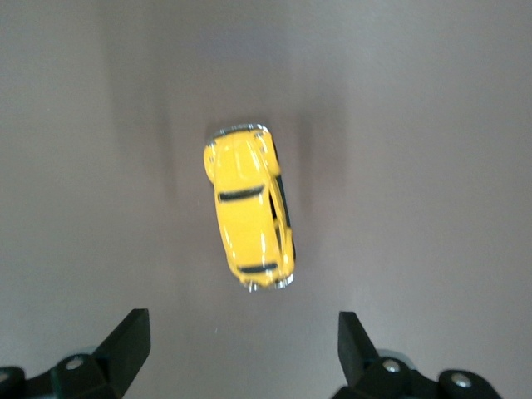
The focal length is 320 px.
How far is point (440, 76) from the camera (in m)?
0.196
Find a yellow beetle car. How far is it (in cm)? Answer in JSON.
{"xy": [243, 169], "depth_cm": 19.3}
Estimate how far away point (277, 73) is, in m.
0.206
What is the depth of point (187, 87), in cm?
21.4
